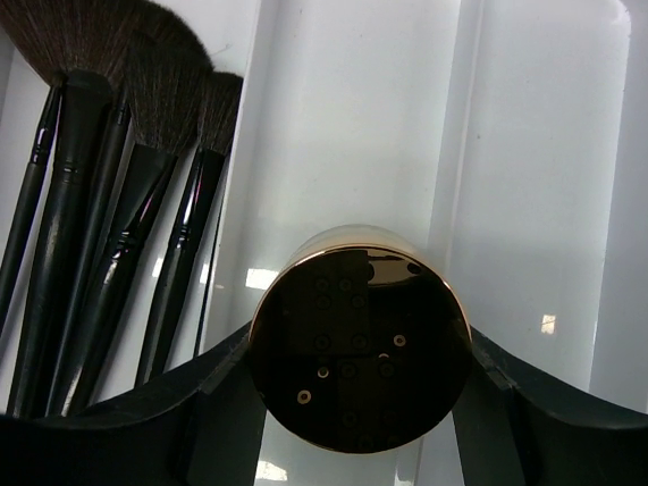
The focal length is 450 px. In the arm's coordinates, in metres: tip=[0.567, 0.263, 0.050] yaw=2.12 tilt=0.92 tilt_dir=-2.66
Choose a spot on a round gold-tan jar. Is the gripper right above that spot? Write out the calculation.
Round gold-tan jar: pixel (358, 335)
Where the gripper would land: (358, 327)
Gap right in the picture ≈ -0.002 m
Gap up in the picture ≈ 0.001 m
Picture right, in the arm's axes = (cos(yaw), sin(yaw)) = (cos(2.12), sin(2.12)) = (-0.522, 0.853)
Picture up, in the arm's axes = (-sin(yaw), cos(yaw)) = (-0.853, -0.522)
Move = gap right * picture right + gap up * picture up = -0.002 * (-0.522, 0.853) + 0.001 * (-0.853, -0.522) = (0.000, -0.002) m
Target = tip + move = (0.567, 0.263) + (0.000, -0.002) = (0.567, 0.261) m
Distance to move = sqrt(0.000^2 + (-0.002)^2) = 0.002 m
Lined up (within 0.02 m)? 0.002 < 0.02, so yes
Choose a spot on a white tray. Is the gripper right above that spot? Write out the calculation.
White tray: pixel (545, 165)
Where the gripper would land: (358, 327)
Gap right in the picture ≈ 0.086 m
Gap up in the picture ≈ 0.067 m
Picture right, in the arm's axes = (cos(yaw), sin(yaw)) = (cos(2.12), sin(2.12)) = (-0.522, 0.853)
Picture up, in the arm's axes = (-sin(yaw), cos(yaw)) = (-0.853, -0.522)
Move = gap right * picture right + gap up * picture up = 0.086 * (-0.522, 0.853) + 0.067 * (-0.853, -0.522) = (-0.102, 0.038) m
Target = tip + move = (0.567, 0.263) + (-0.102, 0.038) = (0.465, 0.301) m
Distance to move = sqrt((-0.102)^2 + 0.038^2) = 0.109 m
Lined up (within 0.02 m)? 0.109 >= 0.02, so no
